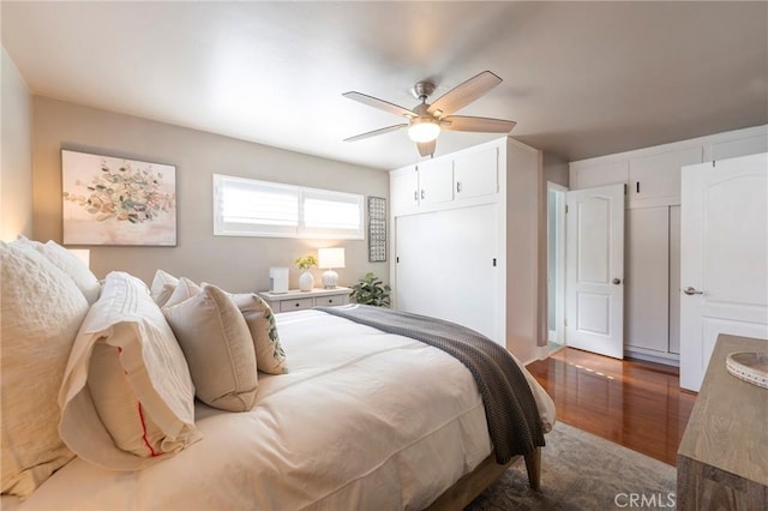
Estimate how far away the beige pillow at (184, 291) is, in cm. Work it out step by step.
Endpoints: (184, 277), (165, 308)
Physical span ≈ 15.5 cm
Apparent span = √((184 - 165)² + (308 - 277)²) = 36 px
Focal length ≈ 320 px
Depth = focal length · physical span / apparent span = 320 · 15.5 / 36 = 137.8 cm
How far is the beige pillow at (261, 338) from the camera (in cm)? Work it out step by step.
Endpoints: (248, 293), (277, 374)
Physical span ≈ 35.1 cm
Apparent span = √((277 - 248)² + (374 - 293)²) = 86 px
Depth = focal length · physical span / apparent span = 320 · 35.1 / 86 = 130.6 cm
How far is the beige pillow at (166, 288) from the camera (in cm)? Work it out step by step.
Endpoints: (174, 276), (157, 305)
Physical span ≈ 16.1 cm
Apparent span = √((174 - 157)² + (305 - 276)²) = 34 px
Depth = focal length · physical span / apparent span = 320 · 16.1 / 34 = 151.5 cm
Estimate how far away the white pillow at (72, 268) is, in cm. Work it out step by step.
Endpoints: (48, 240), (98, 296)
Physical span ≈ 28.9 cm
Apparent span = √((98 - 48)² + (296 - 240)²) = 75 px
Depth = focal length · physical span / apparent span = 320 · 28.9 / 75 = 123.3 cm
